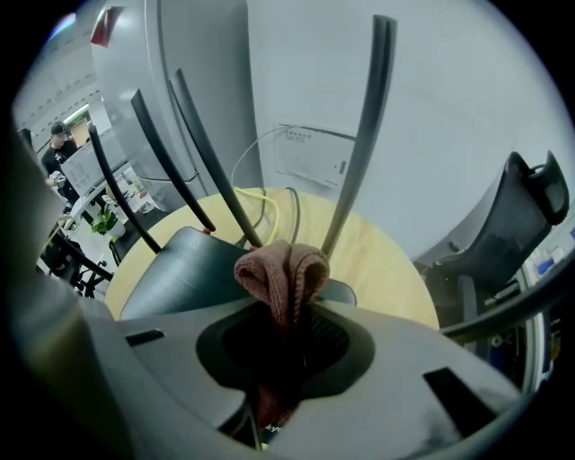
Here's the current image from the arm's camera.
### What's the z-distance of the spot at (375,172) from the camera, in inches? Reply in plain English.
The spot at (375,172) sits 15.4 in from the camera.

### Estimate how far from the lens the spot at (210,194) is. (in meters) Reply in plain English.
The spot at (210,194) is at a depth of 0.519 m.

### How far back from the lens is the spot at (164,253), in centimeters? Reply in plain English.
Looking through the camera, the spot at (164,253) is about 13.8 cm away.

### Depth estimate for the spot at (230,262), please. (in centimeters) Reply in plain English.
The spot at (230,262) has a depth from the camera of 13.6 cm.

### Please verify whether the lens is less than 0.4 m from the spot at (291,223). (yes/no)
yes

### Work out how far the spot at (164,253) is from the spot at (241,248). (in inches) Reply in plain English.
Between the spot at (164,253) and the spot at (241,248), the distance is 4.3 in.

